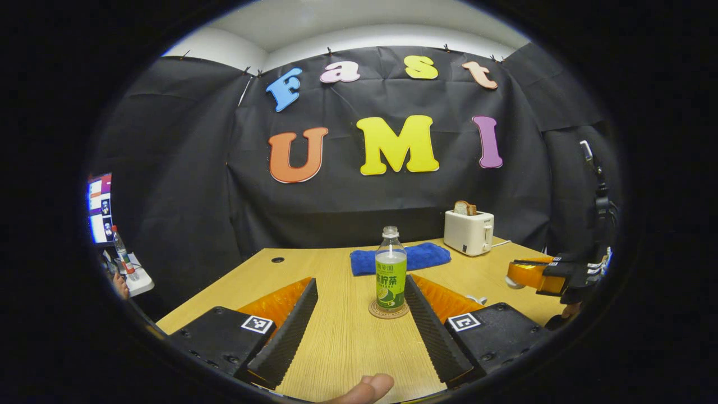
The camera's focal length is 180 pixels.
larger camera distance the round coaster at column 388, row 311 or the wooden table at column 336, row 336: the round coaster
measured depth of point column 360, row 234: 29 inches
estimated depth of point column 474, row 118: 25 inches
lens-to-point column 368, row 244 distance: 29 inches
